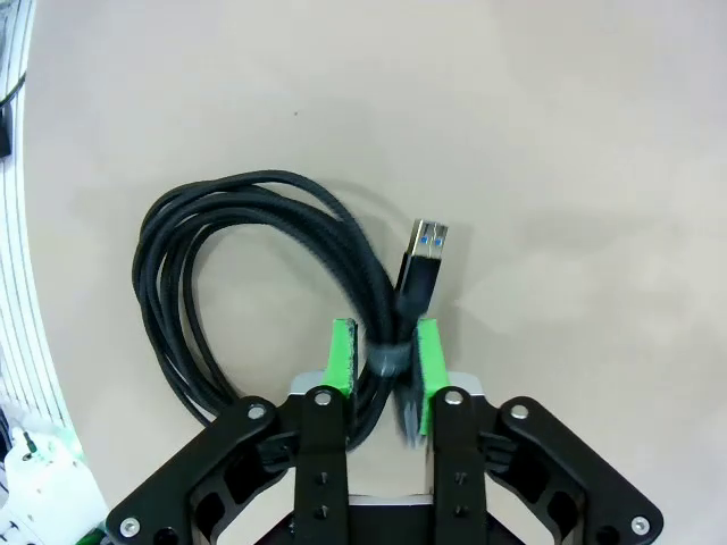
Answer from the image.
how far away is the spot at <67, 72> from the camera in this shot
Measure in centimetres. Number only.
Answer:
16.5
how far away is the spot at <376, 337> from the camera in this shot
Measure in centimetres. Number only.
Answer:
14.7
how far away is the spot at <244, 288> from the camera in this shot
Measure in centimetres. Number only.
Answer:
18.7
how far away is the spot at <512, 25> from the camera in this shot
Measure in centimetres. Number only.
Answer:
13.7
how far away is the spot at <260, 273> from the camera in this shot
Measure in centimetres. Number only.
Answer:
18.4
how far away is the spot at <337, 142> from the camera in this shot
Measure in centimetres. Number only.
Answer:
16.2
